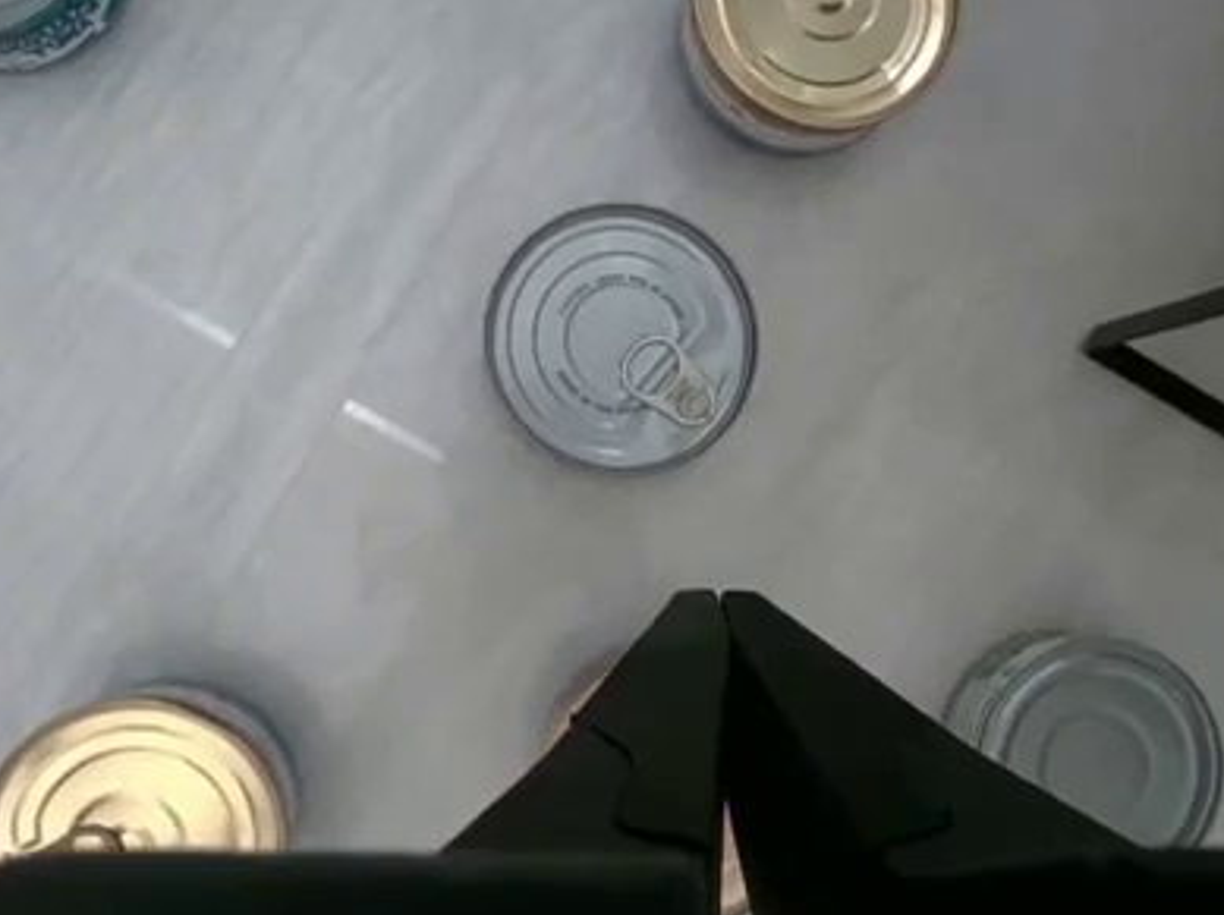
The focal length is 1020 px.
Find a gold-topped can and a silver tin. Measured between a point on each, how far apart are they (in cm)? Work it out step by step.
Gold-topped can: pixel (825, 1), depth ≈ 31.9 cm
Silver tin: pixel (621, 325), depth ≈ 31.9 cm
Offset in the image plane ≈ 12.1 cm
Depth offset = 31.9 - 31.9 = 0.0 cm
Straight-line distance = √(offset in the image plane² + depth offset²) = √(12.1² + 0.0²) = 12.1 cm
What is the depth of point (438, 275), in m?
0.346
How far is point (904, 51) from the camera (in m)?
0.320
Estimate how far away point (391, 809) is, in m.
0.343
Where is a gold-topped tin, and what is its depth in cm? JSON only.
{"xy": [146, 775], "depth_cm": 29.0}
